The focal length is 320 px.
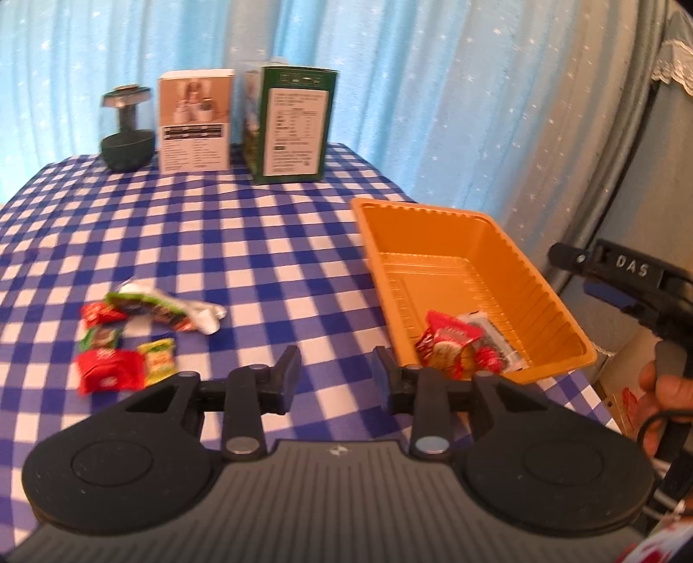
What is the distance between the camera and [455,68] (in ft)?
2.27

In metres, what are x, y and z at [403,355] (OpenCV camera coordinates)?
(0.046, 0.056, 0.216)

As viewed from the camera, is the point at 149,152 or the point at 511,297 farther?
the point at 149,152

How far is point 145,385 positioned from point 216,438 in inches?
2.84

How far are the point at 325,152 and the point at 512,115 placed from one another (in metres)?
0.67

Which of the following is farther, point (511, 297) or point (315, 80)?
point (315, 80)

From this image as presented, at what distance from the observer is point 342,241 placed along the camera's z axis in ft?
1.40

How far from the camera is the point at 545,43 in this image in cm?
62.8

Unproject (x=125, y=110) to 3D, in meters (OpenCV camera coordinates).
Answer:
(-0.403, -0.310, 0.457)

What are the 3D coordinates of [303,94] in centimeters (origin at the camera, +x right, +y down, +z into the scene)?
(-5.3, -28.0, 44.7)

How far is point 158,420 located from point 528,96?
110.0cm

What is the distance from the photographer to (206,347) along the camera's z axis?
0.869 ft

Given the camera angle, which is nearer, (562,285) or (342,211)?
(342,211)

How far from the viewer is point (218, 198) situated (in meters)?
0.46

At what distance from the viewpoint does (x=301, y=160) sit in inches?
20.52

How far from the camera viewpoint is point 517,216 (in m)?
1.06

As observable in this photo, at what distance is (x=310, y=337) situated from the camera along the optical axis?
0.30 meters

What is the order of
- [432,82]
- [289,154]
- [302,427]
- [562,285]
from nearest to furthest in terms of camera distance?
1. [302,427]
2. [289,154]
3. [432,82]
4. [562,285]

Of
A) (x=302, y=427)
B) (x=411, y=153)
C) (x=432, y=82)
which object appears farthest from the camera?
(x=411, y=153)

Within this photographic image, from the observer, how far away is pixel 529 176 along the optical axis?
37.81 inches

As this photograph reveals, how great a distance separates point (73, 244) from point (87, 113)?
662 millimetres

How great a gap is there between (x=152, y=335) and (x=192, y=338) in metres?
0.04

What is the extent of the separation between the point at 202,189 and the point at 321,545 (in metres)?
0.52
